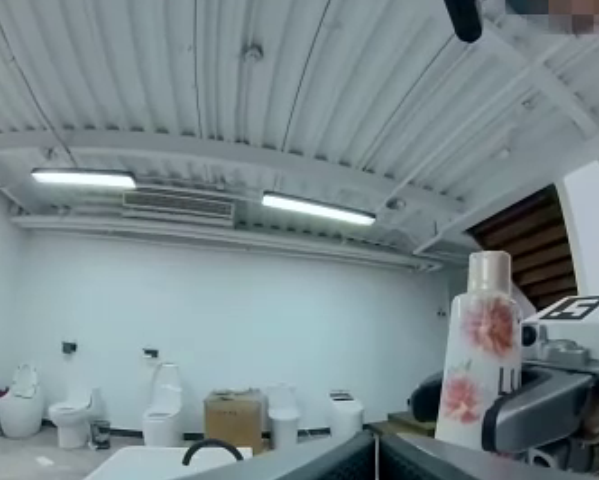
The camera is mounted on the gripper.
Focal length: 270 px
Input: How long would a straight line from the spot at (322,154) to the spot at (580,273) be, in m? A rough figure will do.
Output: About 2.7 metres.
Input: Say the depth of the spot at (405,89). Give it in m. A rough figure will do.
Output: About 1.9 metres.
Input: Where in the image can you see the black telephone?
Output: Not in this picture.
